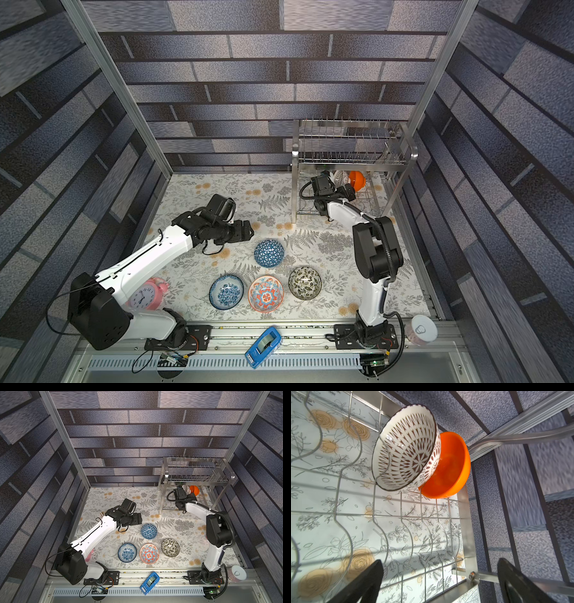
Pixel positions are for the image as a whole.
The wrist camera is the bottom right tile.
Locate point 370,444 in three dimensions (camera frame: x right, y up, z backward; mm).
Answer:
(-112, 89, -223)

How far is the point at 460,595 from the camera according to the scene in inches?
7.52

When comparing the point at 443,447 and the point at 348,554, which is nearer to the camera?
the point at 348,554

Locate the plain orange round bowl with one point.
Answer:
(449, 468)

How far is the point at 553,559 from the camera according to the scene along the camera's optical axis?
0.27 metres

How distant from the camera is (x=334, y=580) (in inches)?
5.94

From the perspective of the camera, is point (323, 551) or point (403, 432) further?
point (403, 432)

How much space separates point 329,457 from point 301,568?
13.1 centimetres

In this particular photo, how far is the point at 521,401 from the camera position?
0.969 ft

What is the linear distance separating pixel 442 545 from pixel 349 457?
0.24 metres

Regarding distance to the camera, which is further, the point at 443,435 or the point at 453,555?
the point at 453,555

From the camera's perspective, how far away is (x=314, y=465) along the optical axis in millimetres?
165

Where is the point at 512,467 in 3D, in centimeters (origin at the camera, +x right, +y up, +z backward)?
(25.2, 8.5, -36.1)

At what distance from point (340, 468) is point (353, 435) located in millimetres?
62

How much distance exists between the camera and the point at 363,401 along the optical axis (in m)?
0.19

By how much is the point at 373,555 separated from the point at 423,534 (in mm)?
99

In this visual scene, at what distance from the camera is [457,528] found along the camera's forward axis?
1.085ft

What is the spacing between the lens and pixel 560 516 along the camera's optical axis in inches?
10.46
